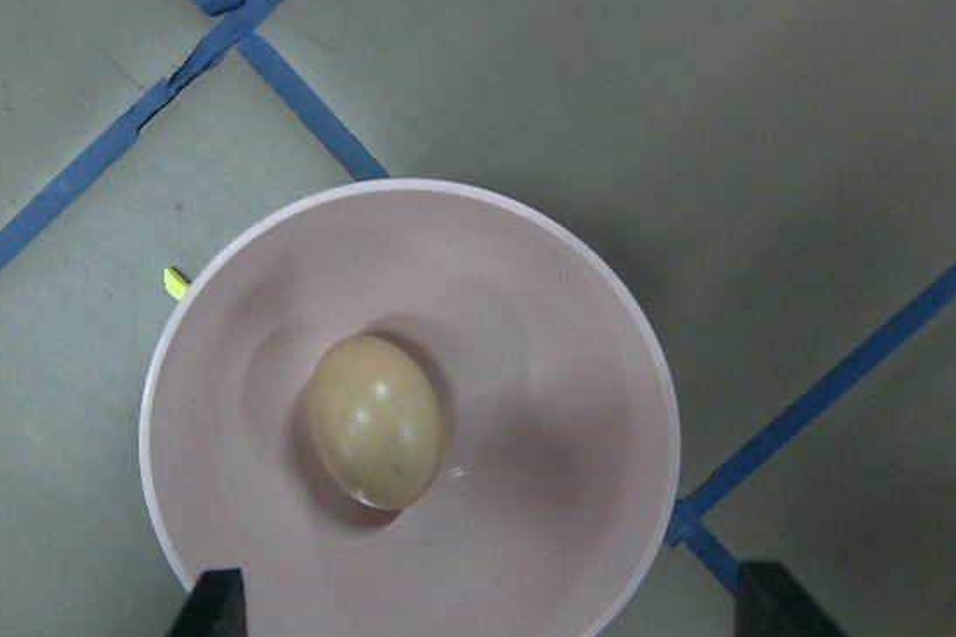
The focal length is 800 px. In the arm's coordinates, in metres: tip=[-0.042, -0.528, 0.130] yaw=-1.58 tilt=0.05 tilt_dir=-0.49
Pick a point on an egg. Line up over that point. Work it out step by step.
Egg: at (373, 410)
Spot straight below the gripper: (452, 439)
Gap right in the image ~ -0.026 m
Gap up in the image ~ 0.017 m
Image right, in the arm's axes = (cos(yaw), sin(yaw)) = (cos(-1.58), sin(-1.58)) = (-0.009, -1.000)
Image up, in the arm's axes = (-sin(yaw), cos(yaw)) = (1.000, -0.009)
Move = gap right * image right + gap up * image up = -0.026 * (-0.009, -1.000) + 0.017 * (1.000, -0.009) = (0.017, 0.026) m
Goal = tip + move = (-0.042, -0.528) + (0.017, 0.026) = (-0.025, -0.502) m
Length of the move = sqrt(0.017**2 + 0.026**2) = 0.031 m
Lined up before moving (within 0.02 m)? 0.031 >= 0.02, so no
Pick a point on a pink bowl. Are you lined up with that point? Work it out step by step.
Pink bowl: at (446, 601)
Spot straight below the gripper: (452, 439)
Gap right in the image ~ -0.004 m
Gap up in the image ~ -0.046 m
Image right, in the arm's axes = (cos(yaw), sin(yaw)) = (cos(-1.58), sin(-1.58)) = (-0.009, -1.000)
Image up, in the arm's axes = (-sin(yaw), cos(yaw)) = (1.000, -0.009)
Move = gap right * image right + gap up * image up = -0.004 * (-0.009, -1.000) + (-0.046) * (1.000, -0.009) = (-0.046, 0.004) m
Goal = tip + move = (-0.042, -0.528) + (-0.046, 0.004) = (-0.088, -0.524) m
Length of the move = sqrt((-0.046)**2 + 0.004**2) = 0.046 m
Lined up (within 0.02 m)? 0.046 >= 0.02, so no
